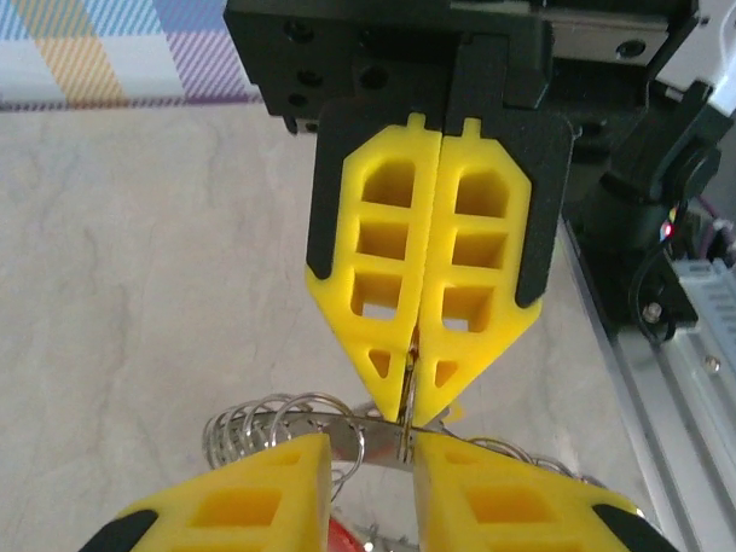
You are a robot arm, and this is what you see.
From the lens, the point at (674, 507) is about 28.0 cm away.
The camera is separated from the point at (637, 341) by 35.7 cm.
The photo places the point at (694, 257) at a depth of 41.2 cm.
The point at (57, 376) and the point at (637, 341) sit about 44.4 cm from each other.
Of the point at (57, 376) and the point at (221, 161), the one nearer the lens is the point at (57, 376).
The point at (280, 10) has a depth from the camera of 10.0 cm.
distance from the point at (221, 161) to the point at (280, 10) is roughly 46.8 cm
